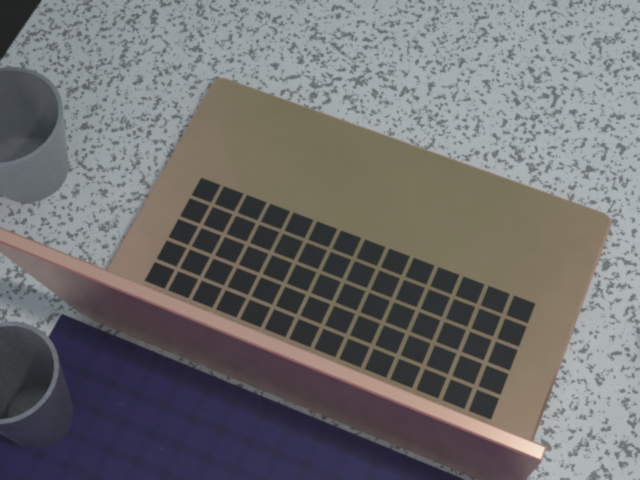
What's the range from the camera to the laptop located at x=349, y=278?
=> ~814 mm.
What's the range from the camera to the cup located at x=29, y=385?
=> ~790 mm.
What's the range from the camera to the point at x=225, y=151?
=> ~865 mm.
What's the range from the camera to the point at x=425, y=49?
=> ~917 mm.
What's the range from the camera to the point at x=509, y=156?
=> ~871 mm.
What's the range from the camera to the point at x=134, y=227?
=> ~837 mm.
